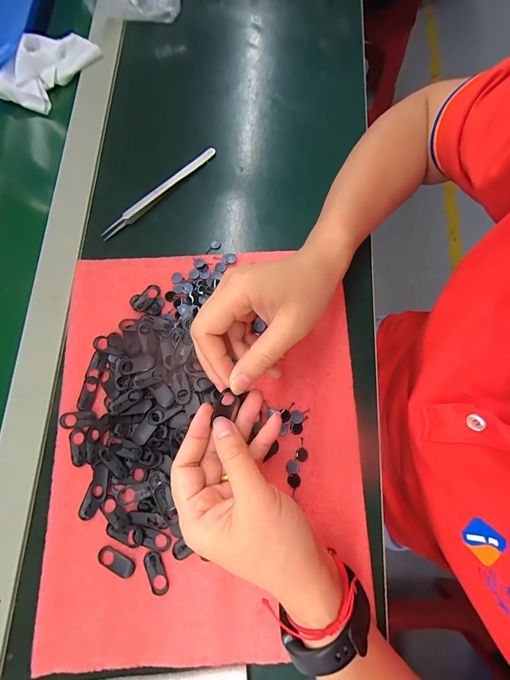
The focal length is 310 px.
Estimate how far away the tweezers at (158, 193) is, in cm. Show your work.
Opposite edges: (102, 238), (216, 150)
True size parallel to the image plane ≈ 15.5 cm
Size in pixels = sqrt((216 - 102)^2 + (238 - 150)^2) = 144 px
Depth = focal length * true size / size in pixels = 310 * 15.5 / 144 = 33.4 cm
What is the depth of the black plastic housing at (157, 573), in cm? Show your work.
Opposite edges: (149, 551), (163, 595)
True size parallel to the image plane ≈ 3.6 cm
Size in pixels = sqrt((163 - 149)^2 + (595 - 551)^2) = 46 px
Depth = focal length * true size / size in pixels = 310 * 3.6 / 46 = 24.3 cm
